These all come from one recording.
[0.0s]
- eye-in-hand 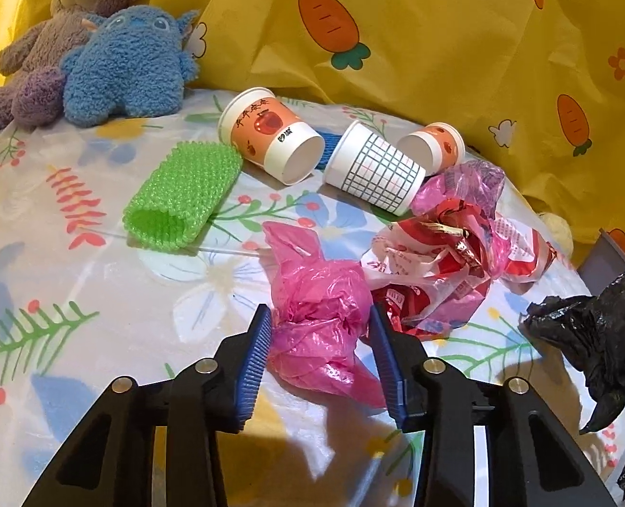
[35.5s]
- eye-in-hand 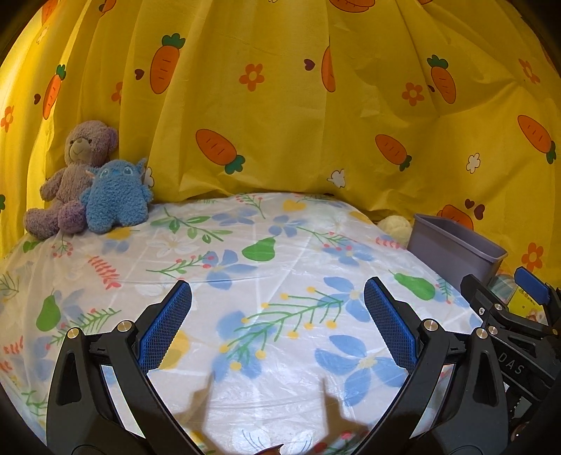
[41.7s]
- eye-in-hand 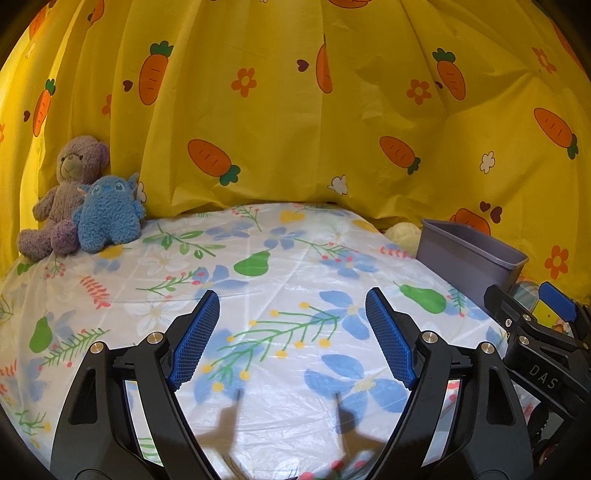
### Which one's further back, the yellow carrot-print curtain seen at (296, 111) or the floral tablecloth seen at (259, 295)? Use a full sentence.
Of the yellow carrot-print curtain seen at (296, 111) and the floral tablecloth seen at (259, 295), the one farther from the camera is the yellow carrot-print curtain.

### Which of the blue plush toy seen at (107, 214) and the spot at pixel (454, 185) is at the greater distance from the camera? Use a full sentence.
Of the blue plush toy seen at (107, 214) and the spot at pixel (454, 185), the more remote from the camera is the spot at pixel (454, 185).

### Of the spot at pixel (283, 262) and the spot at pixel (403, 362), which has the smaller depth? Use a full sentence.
In this photo, of the spot at pixel (283, 262) and the spot at pixel (403, 362), the one closer to the camera is the spot at pixel (403, 362).

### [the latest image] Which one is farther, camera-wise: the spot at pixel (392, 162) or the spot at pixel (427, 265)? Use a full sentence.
In terms of distance to the camera, between the spot at pixel (392, 162) and the spot at pixel (427, 265) the larger belongs to the spot at pixel (392, 162).

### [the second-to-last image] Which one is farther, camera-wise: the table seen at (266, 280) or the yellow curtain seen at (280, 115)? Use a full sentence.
Comparing the table seen at (266, 280) with the yellow curtain seen at (280, 115), the object at greater depth is the yellow curtain.

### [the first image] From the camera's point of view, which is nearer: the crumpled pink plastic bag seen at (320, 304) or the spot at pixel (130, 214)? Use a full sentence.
Comparing the crumpled pink plastic bag seen at (320, 304) and the spot at pixel (130, 214), the smaller distance from the camera belongs to the crumpled pink plastic bag seen at (320, 304).

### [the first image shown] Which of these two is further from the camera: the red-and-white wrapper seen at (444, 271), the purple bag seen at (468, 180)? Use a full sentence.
Given the red-and-white wrapper seen at (444, 271) and the purple bag seen at (468, 180), the farther one from the lens is the purple bag.

